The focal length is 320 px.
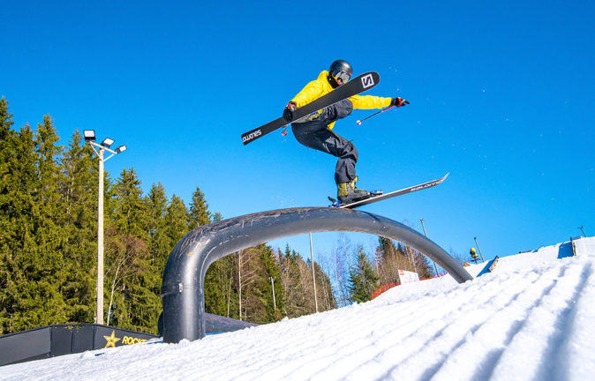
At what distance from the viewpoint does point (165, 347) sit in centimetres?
266

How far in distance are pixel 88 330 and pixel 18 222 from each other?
10529 mm

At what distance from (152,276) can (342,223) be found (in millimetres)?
21518

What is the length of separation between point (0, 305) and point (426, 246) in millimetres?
16613

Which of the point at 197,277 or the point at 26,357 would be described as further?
the point at 26,357

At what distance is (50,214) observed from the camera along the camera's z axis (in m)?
15.1

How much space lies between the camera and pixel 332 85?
443 centimetres

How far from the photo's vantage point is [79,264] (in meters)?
16.3

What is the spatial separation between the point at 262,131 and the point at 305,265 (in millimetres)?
39975

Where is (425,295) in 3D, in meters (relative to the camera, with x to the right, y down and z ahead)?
(0.99, 0.81, 2.46)

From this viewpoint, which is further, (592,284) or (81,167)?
(81,167)

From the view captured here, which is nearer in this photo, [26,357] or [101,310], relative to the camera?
[26,357]

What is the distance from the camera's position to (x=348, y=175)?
15.7 feet

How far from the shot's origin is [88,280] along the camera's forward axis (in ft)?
54.1

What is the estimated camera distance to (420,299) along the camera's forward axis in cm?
230

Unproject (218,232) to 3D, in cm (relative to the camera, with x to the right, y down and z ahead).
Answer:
(-84, 45, 340)

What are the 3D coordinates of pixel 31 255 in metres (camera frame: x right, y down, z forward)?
(-11.50, 2.80, 13.82)

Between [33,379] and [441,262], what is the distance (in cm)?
580

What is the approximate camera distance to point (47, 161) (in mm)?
16031

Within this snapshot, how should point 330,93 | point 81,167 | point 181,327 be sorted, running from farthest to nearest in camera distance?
point 81,167, point 330,93, point 181,327

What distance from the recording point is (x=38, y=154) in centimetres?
1573

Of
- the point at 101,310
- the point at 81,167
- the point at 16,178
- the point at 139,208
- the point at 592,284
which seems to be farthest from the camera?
the point at 139,208

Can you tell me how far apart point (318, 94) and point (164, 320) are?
3164mm
